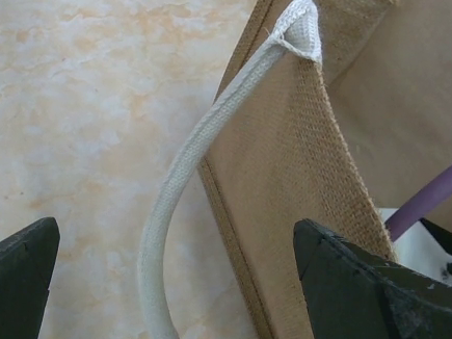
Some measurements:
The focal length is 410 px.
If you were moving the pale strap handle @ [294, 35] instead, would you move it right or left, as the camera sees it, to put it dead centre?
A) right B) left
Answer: B
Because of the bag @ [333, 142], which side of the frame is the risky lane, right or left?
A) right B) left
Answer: A
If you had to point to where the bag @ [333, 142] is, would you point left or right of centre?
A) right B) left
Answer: A
